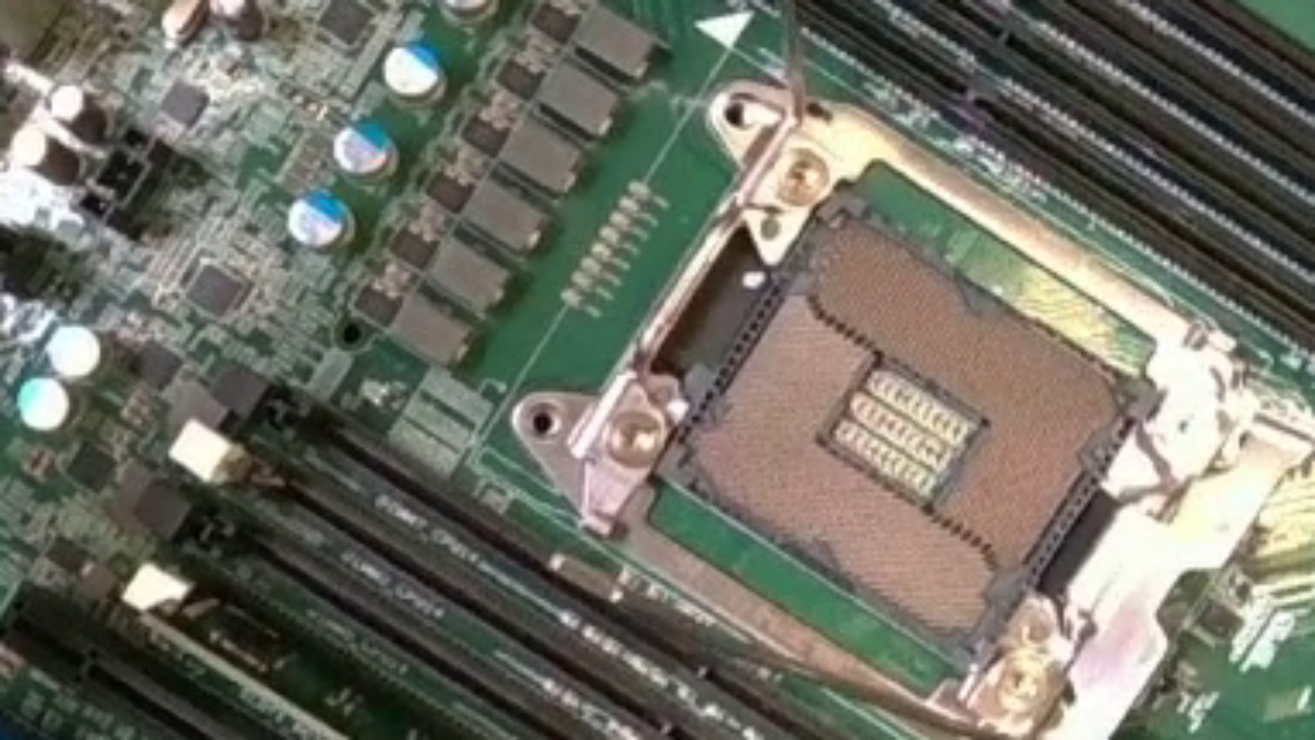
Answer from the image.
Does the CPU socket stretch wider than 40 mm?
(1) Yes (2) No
1
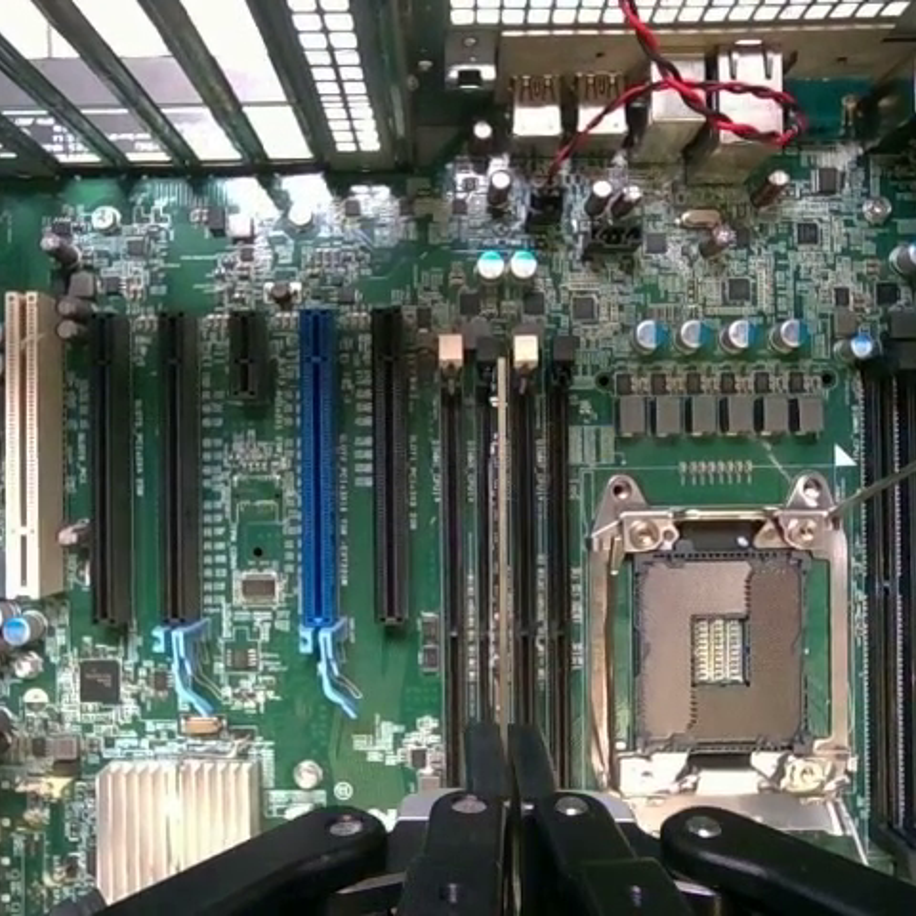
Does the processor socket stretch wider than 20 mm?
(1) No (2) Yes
2
